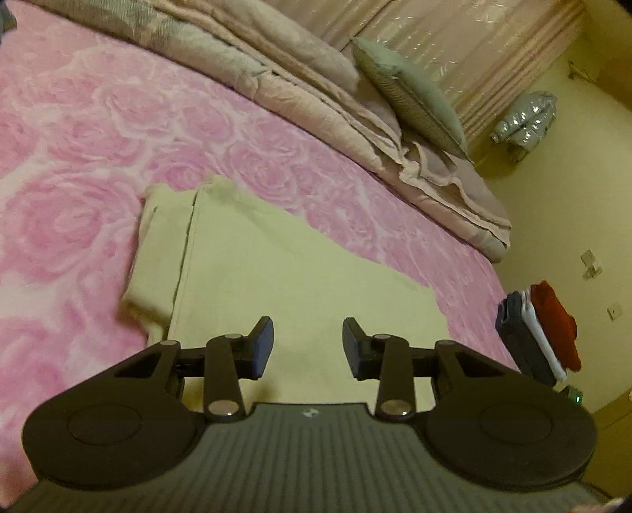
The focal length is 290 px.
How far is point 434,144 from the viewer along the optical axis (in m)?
0.729

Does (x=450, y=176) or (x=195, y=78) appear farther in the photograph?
(x=450, y=176)

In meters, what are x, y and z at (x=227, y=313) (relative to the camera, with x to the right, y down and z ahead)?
(-0.062, 0.041, 0.205)

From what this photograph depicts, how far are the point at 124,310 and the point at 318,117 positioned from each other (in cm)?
53.6

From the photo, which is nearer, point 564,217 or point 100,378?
point 100,378

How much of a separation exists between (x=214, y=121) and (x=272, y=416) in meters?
0.443

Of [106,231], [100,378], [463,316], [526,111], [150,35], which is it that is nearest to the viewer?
[100,378]

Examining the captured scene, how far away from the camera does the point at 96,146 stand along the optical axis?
230 mm

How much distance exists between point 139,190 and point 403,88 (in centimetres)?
60.4

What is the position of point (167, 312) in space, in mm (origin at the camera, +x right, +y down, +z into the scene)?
(-92, 35, 168)

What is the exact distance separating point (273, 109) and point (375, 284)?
0.414m

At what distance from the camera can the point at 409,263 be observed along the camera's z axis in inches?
20.97

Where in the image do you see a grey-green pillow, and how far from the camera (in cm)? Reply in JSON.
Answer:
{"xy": [411, 102], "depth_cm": 62.0}

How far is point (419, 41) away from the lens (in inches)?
48.16

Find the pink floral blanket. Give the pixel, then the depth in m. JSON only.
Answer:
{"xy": [79, 165], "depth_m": 0.206}

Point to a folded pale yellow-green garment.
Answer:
(300, 276)

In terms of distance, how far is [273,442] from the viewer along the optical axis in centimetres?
5.0

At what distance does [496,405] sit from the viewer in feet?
0.177

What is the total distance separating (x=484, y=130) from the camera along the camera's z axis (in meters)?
1.608

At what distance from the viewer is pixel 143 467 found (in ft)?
0.123
